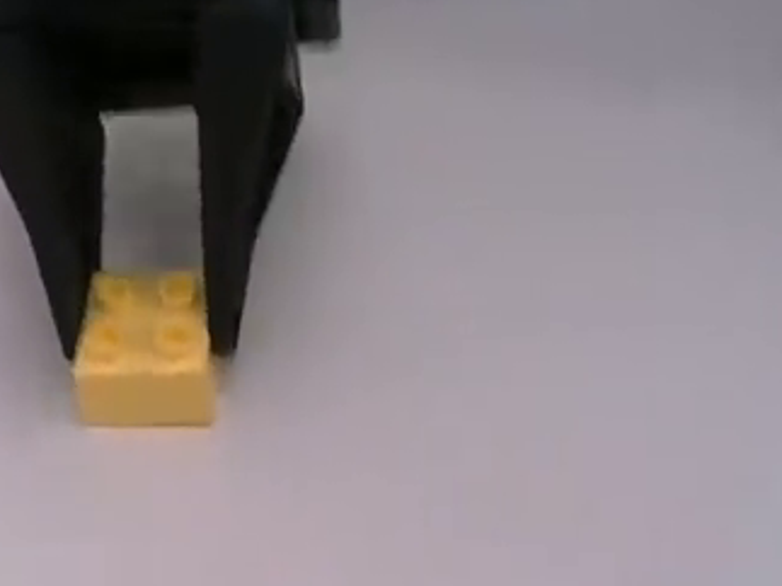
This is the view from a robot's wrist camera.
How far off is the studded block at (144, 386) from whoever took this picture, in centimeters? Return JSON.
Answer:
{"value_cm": 23.1}
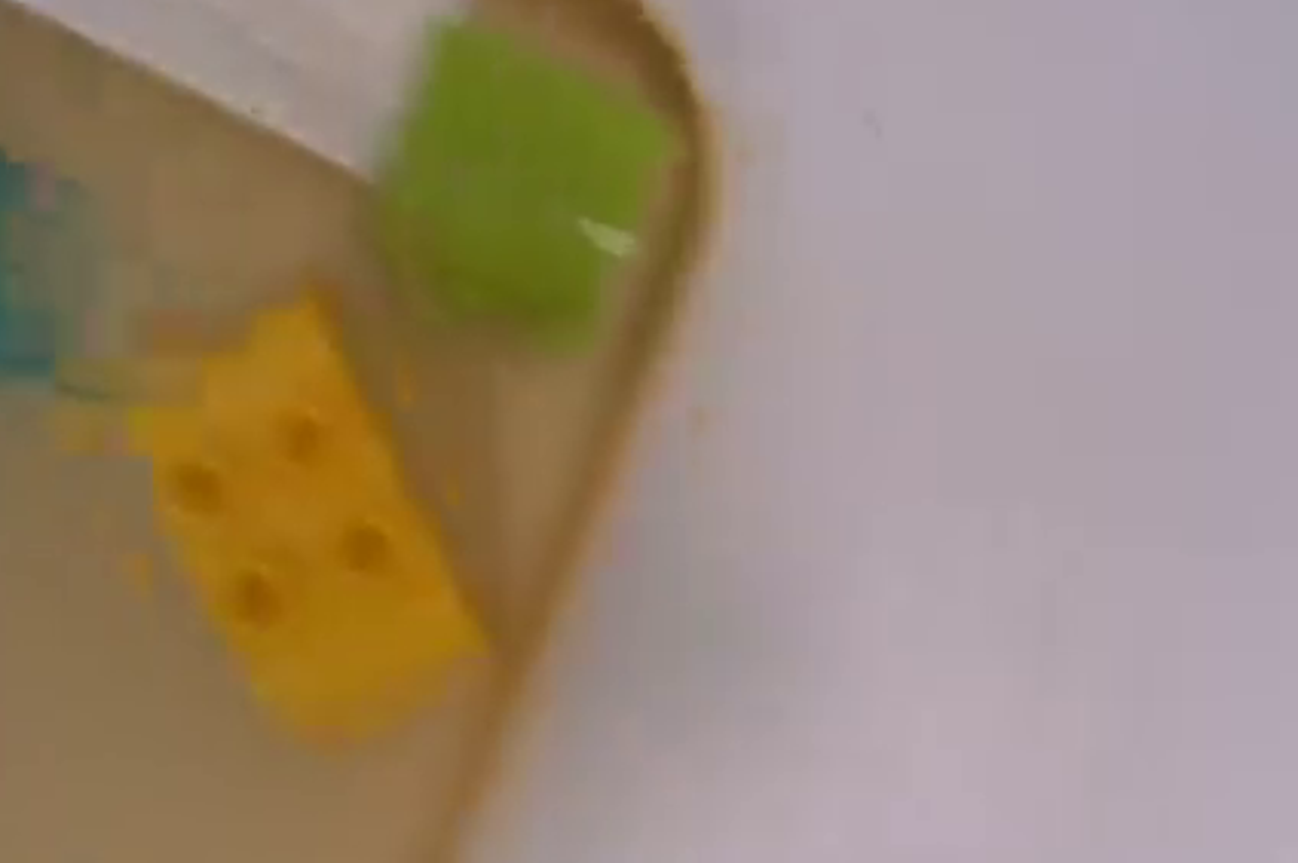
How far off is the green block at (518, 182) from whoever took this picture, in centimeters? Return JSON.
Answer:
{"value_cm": 15.9}
